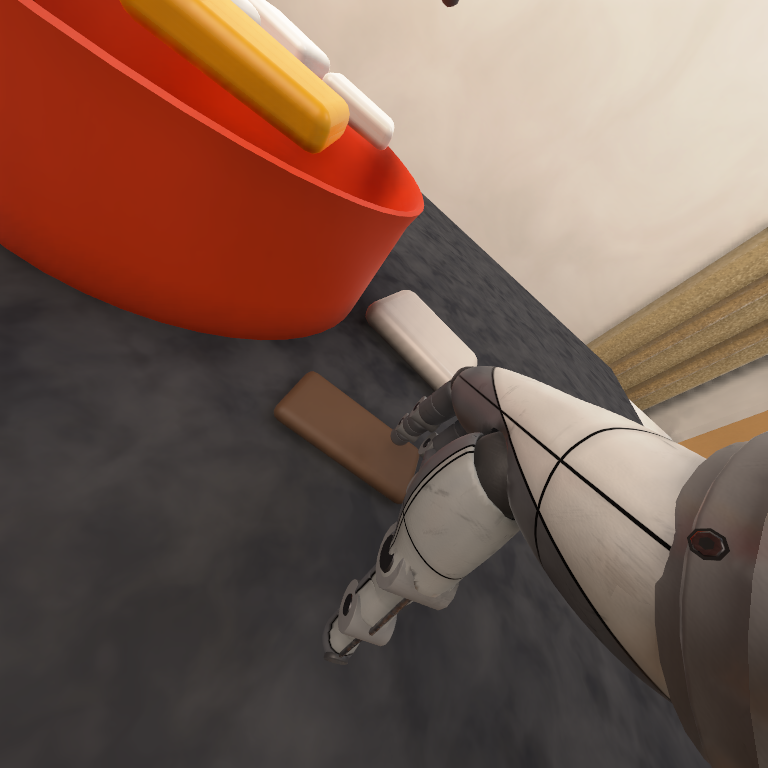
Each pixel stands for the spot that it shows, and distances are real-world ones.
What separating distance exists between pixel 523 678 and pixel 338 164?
0.589 m

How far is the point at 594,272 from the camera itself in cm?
127.4

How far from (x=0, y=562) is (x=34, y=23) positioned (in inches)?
8.34

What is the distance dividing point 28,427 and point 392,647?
0.774 ft

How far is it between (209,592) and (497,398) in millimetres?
172

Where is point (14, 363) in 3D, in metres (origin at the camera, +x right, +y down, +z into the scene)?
(-0.200, -0.011, 0.157)

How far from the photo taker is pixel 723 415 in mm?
1198

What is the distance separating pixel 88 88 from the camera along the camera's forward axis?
124 millimetres

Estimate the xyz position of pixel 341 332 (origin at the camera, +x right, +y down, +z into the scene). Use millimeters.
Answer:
(-49, -59, 333)

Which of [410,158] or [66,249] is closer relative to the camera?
[66,249]

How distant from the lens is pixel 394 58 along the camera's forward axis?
1.092 metres

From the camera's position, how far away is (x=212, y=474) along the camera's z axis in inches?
7.09

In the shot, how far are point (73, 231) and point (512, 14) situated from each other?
1493 millimetres

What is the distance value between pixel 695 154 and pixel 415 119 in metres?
0.998

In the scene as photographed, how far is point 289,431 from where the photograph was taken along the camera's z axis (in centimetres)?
22.6

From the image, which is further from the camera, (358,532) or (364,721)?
(358,532)

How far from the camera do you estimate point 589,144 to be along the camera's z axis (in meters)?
1.062

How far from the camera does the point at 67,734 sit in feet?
0.350

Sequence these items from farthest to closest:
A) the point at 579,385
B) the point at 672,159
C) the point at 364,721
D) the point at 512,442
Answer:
the point at 672,159, the point at 579,385, the point at 364,721, the point at 512,442

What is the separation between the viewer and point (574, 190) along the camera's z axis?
1.144 metres

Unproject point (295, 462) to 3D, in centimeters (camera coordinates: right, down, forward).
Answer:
(-6.5, 5.8, 21.4)

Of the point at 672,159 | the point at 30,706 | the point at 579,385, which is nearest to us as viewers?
the point at 30,706
